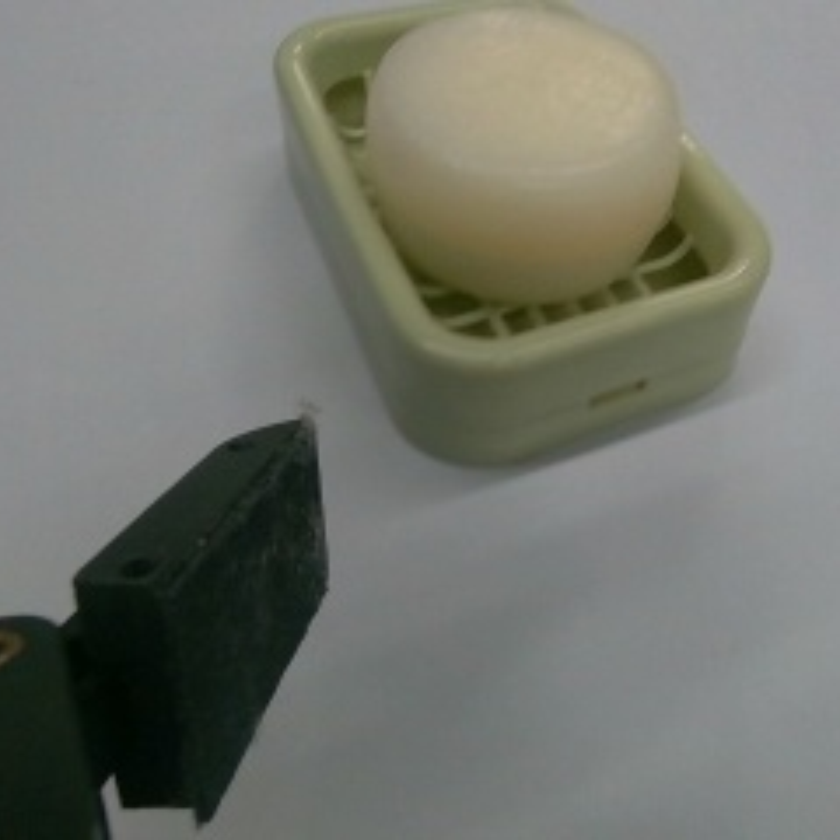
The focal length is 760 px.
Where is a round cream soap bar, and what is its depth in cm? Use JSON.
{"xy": [526, 148], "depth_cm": 14.6}
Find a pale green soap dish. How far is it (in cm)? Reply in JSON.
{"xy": [561, 376], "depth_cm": 14.8}
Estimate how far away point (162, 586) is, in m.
0.064
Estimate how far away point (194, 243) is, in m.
0.192
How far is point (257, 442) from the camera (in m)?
0.090
